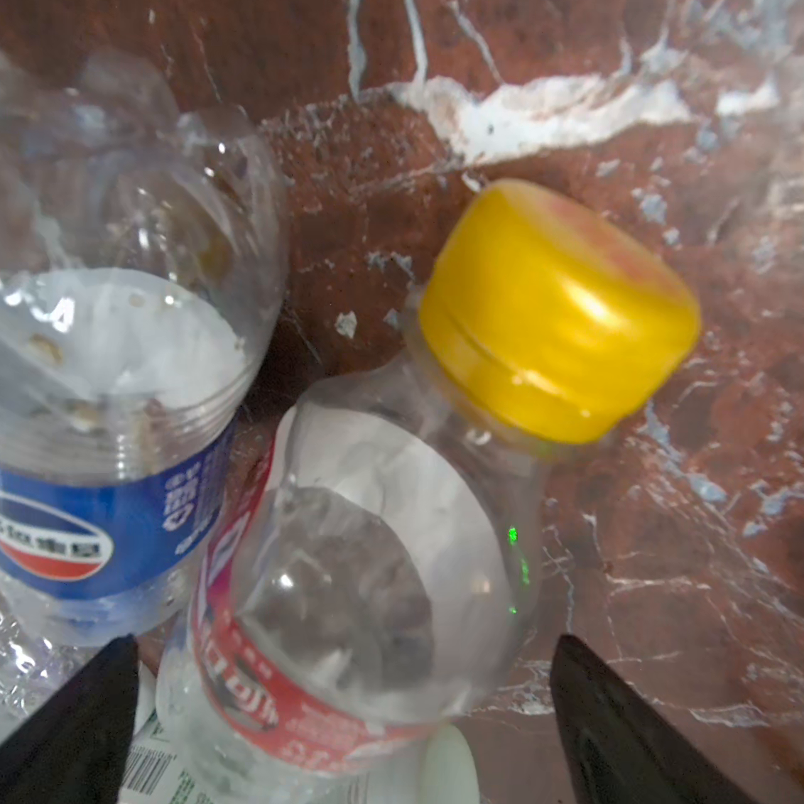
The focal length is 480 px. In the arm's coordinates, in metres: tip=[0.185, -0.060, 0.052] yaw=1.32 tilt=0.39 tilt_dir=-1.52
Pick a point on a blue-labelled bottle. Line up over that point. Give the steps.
Blue-labelled bottle: pixel (78, 379)
Where the gripper would land: (345, 659)
Gap right in the image ≈ -0.035 m
Gap up in the image ≈ 0.060 m
Image right, in the arm's axes = (cos(yaw), sin(yaw)) = (cos(1.32), sin(1.32)) = (0.248, 0.969)
Image up, in the arm's axes = (-sin(yaw), cos(yaw)) = (-0.969, 0.248)
Move = gap right × image right + gap up × image up = -0.035 × (0.248, 0.969) + 0.060 × (-0.969, 0.248) = (-0.067, -0.019) m
Goal = tip + move = (0.185, -0.060) + (-0.067, -0.019) = (0.118, -0.079) m
Length of the move = √((-0.067)² + (-0.019)²) = 0.070 m
Already lined up (within 0.02 m)? 0.070 ≥ 0.02, so no
